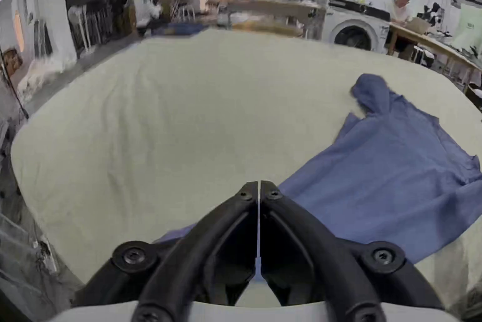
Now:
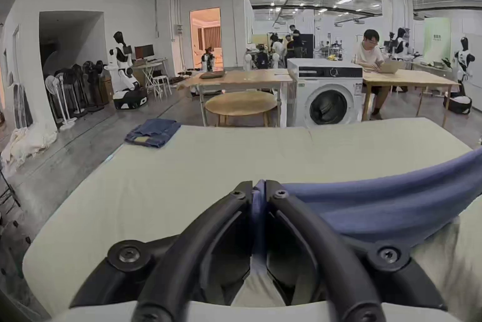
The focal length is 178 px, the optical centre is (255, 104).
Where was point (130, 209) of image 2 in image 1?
[150, 70]
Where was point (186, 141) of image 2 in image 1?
[214, 35]
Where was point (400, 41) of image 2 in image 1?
[433, 15]
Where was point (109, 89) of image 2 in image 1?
[132, 19]
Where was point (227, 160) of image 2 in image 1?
[253, 47]
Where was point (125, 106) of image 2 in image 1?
[148, 32]
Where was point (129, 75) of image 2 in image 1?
[155, 4]
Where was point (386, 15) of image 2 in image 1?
out of view
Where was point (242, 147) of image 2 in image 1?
[269, 42]
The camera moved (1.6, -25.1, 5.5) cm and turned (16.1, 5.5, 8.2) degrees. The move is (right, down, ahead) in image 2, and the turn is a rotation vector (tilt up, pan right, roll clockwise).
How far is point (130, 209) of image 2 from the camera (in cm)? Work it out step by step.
Match in image 1: (150, 70)
Lens distortion: too large to triangulate
Depth ≈ 40.6 cm
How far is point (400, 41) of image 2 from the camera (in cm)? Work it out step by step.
Match in image 1: (433, 15)
Lens distortion: too large to triangulate
Depth ≈ 308.4 cm
